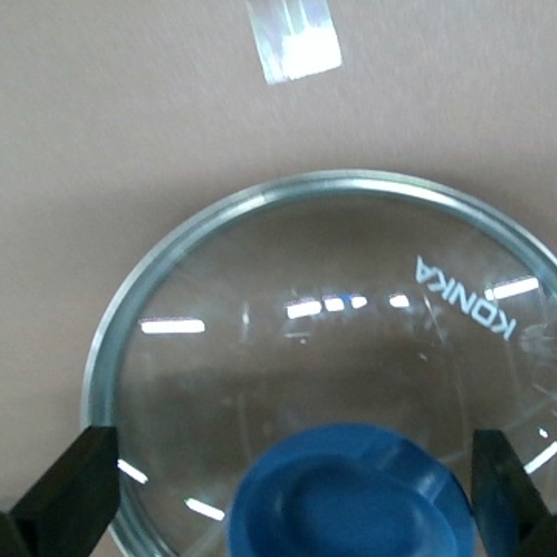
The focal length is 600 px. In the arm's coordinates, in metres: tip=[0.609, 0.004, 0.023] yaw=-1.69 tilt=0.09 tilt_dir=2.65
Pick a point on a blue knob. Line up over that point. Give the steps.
Blue knob: pixel (355, 509)
Where the gripper would land: (298, 440)
Gap right in the image ≈ 0.016 m
Gap up in the image ≈ -0.006 m
Image right, in the arm's axes = (cos(yaw), sin(yaw)) = (cos(-1.69), sin(-1.69)) = (-0.119, -0.993)
Image up, in the arm's axes = (-sin(yaw), cos(yaw)) = (0.993, -0.119)
Move = gap right × image right + gap up × image up = 0.016 × (-0.119, -0.993) + (-0.006) × (0.993, -0.119) = (-0.008, -0.015) m
Goal = tip + move = (0.609, 0.004) + (-0.008, -0.015) = (0.601, -0.011) m
Distance to move = √((-0.008)² + (-0.015)²) = 0.017 m
Lined up already (within 0.02 m)? 0.017 < 0.02, so yes
